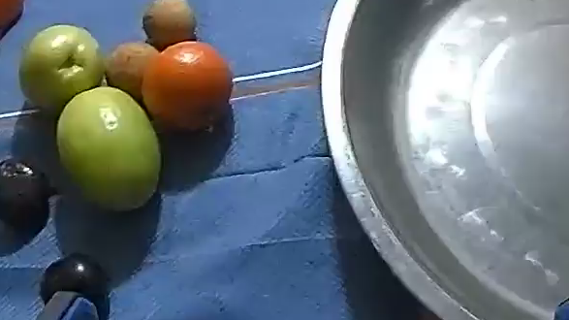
Suppose a toy car drives from the whole steel dish at column 568, row 96 straight to the photo's right side. Does it have to cross the middle of the photo?
A. yes
B. no
=> B
If an object sitting exactly at the photo's centre swapped places with the tangerine at column 186, row 87, which way would the tangerine at column 186, row 87 move, left or right?
A. right
B. left
=> A
